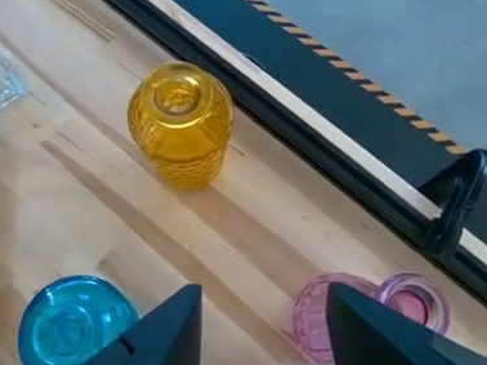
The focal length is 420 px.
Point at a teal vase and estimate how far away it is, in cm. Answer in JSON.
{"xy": [71, 333], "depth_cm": 23.5}
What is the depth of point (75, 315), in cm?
24.0
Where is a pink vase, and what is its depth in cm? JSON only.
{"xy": [412, 302], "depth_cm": 19.8}
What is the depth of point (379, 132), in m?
1.243
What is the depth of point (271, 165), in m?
0.361
